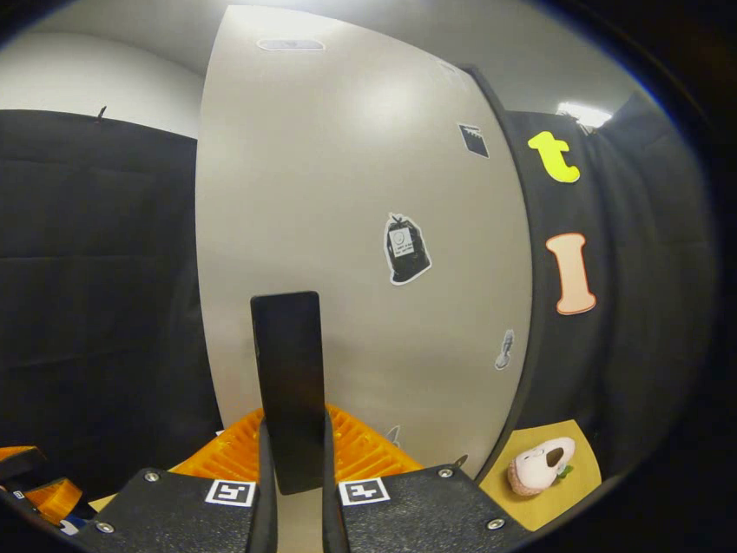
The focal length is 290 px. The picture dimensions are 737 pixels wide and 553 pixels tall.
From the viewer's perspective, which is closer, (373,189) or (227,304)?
(227,304)

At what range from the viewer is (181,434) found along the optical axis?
409mm

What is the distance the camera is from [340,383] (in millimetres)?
171

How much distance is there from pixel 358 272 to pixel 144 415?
53.2 cm

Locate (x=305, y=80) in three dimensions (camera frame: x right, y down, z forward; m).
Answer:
(-0.035, -0.174, 0.163)

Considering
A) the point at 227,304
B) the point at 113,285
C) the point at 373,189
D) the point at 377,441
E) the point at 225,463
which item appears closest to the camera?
the point at 225,463

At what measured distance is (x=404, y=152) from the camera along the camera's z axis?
183 mm

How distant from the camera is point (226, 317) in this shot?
138mm

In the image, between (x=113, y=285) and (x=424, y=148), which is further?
(x=113, y=285)

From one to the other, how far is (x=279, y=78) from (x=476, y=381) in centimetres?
31.3

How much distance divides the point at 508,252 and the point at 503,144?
0.120 meters

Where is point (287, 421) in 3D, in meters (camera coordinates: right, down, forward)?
(-0.037, 0.086, 0.122)

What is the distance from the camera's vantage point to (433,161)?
190mm

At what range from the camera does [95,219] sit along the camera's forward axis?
297mm

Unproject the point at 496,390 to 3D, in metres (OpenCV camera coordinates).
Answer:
(0.122, 0.111, 0.215)

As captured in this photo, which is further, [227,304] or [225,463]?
[227,304]

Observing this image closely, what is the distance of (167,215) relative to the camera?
0.477 metres

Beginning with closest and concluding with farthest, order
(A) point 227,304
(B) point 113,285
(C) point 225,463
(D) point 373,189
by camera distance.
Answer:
(C) point 225,463 → (A) point 227,304 → (D) point 373,189 → (B) point 113,285

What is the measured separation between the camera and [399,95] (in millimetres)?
184

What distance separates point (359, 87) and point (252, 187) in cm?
13.4

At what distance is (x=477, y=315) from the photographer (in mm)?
205

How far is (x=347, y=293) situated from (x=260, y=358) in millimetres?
71

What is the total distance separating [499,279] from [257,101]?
237 mm
